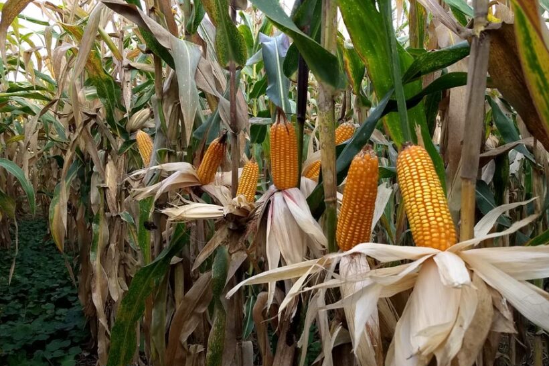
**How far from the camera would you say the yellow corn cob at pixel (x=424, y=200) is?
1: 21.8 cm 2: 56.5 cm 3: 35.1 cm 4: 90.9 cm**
4

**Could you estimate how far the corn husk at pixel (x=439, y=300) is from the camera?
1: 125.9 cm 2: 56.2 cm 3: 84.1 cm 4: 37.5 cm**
3

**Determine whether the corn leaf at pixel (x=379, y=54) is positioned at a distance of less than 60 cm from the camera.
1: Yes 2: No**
2

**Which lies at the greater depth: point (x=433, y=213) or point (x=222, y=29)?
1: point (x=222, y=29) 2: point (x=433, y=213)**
1

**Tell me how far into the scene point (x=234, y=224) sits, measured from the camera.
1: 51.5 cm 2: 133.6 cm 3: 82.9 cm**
2

